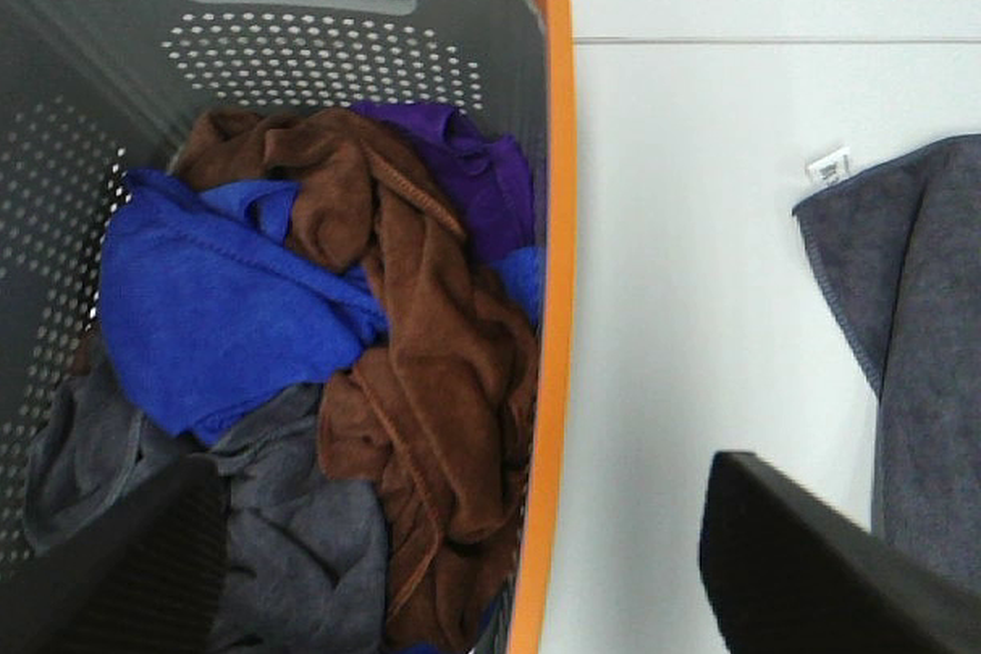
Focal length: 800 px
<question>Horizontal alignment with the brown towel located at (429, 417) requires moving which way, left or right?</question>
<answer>left</answer>
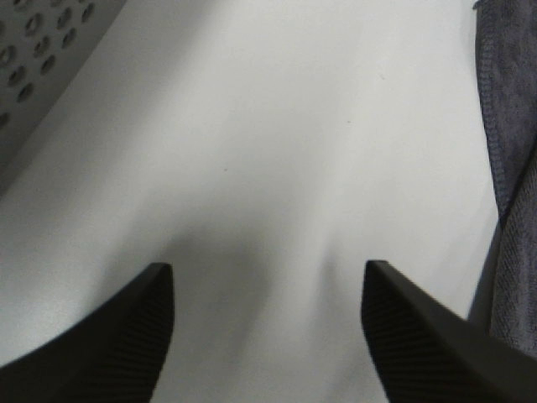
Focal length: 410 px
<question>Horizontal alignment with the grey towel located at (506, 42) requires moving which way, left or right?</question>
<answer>right</answer>
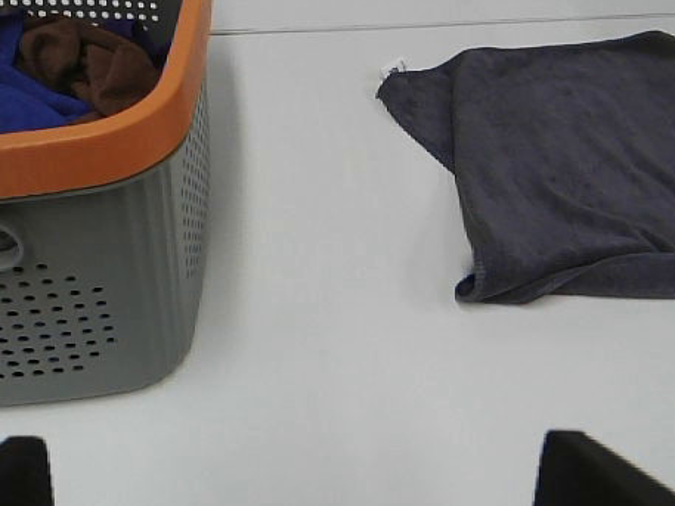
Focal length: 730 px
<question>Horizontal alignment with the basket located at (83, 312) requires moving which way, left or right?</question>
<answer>left</answer>
